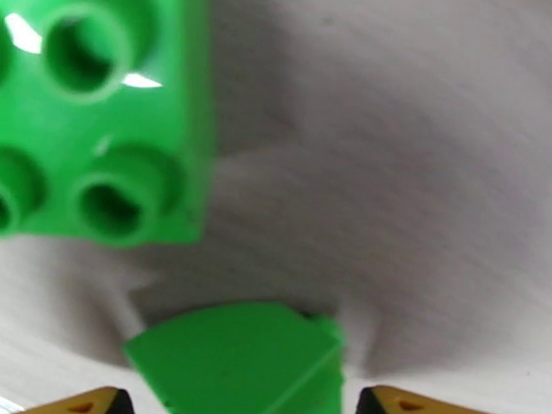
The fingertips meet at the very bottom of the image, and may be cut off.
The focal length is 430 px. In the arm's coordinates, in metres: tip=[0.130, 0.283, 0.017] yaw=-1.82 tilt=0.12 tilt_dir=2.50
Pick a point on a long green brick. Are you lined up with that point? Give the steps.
Long green brick: pixel (34, 140)
Where the gripper would land: (262, 379)
Offset right in the image ≈ -0.023 m
Offset up in the image ≈ 0.074 m
Image right, in the arm's axes = (cos(yaw), sin(yaw)) = (cos(-1.82), sin(-1.82)) = (-0.247, -0.969)
Image up, in the arm's axes = (-sin(yaw), cos(yaw)) = (0.969, -0.247)
Move = offset right × image right + offset up × image up = -0.023 × (-0.247, -0.969) + 0.074 × (0.969, -0.247) = (0.077, 0.004) m
Target = tip + move = (0.130, 0.283) + (0.077, 0.004) = (0.207, 0.287) m
Distance to move = √(0.077² + 0.004²) = 0.077 m
Lined up (within 0.02 m)? 0.077 ≥ 0.02, so no
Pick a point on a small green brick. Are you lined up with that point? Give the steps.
Small green brick: pixel (239, 389)
Where the gripper would land: (262, 379)
Offset right in the image ≈ -0.004 m
Offset up in the image ≈ 0.030 m, ignoring height (the point only appears below the landing spot because of the viewpoint)
Image right, in the arm's axes = (cos(yaw), sin(yaw)) = (cos(-1.82), sin(-1.82)) = (-0.247, -0.969)
Image up, in the arm's axes = (-sin(yaw), cos(yaw)) = (0.969, -0.247)
Move = offset right × image right + offset up × image up = -0.004 × (-0.247, -0.969) + 0.030 × (0.969, -0.247) = (0.030, -0.004) m
Target = tip + move = (0.130, 0.283) + (0.030, -0.004) = (0.160, 0.279) m
Distance to move = √(0.030² + (-0.004)²) = 0.030 m
Lined up (within 0.02 m)? 0.030 ≥ 0.02, so no
